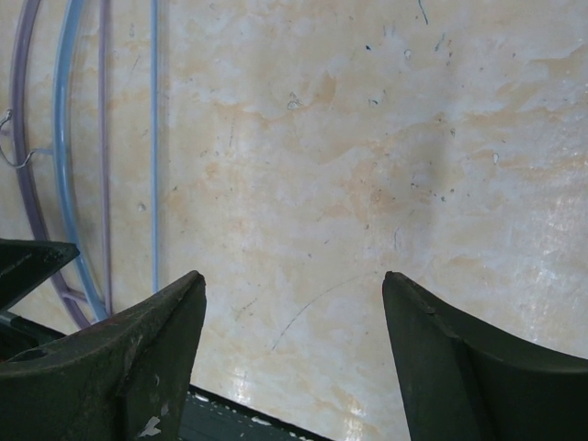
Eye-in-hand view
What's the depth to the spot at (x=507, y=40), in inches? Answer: The depth is 8.8 inches.
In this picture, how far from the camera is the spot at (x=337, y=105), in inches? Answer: Its depth is about 10.7 inches.
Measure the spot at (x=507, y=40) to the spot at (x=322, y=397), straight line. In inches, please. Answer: roughly 11.3 inches
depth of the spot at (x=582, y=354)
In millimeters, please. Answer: Its depth is about 240 millimeters.
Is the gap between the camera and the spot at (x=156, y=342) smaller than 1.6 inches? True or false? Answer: false
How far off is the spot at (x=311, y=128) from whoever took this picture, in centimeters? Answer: 28.1 centimeters or so.
